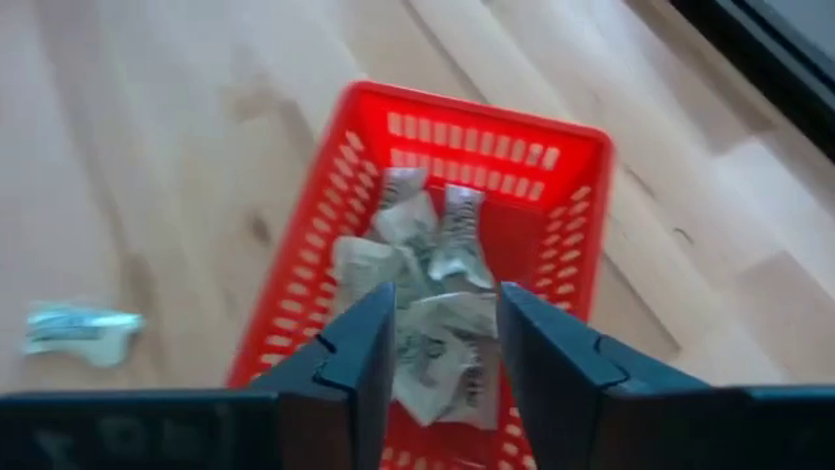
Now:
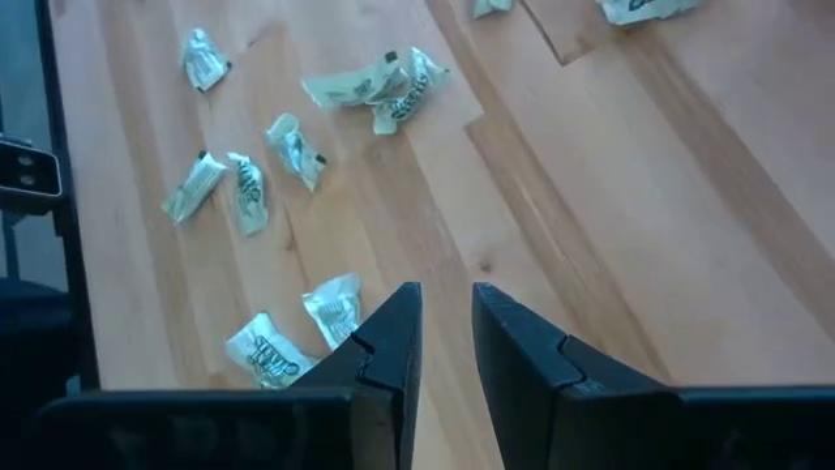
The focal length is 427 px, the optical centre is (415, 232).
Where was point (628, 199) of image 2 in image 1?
out of view
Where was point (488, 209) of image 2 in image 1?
out of view
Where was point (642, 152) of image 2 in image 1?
out of view
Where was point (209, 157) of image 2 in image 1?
out of view
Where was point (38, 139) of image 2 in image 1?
out of view
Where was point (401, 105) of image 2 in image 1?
out of view
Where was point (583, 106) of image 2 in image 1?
out of view
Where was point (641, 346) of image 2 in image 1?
out of view
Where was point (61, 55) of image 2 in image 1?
out of view
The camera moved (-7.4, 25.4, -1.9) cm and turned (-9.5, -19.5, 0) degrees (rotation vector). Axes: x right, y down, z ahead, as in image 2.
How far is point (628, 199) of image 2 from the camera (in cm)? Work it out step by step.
Match in image 1: out of view, so can't triangulate
Depth by eye ~ 19.0 cm
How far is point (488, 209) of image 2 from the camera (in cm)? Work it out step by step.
Match in image 1: out of view, so can't triangulate
Depth by eye ~ 21.3 cm
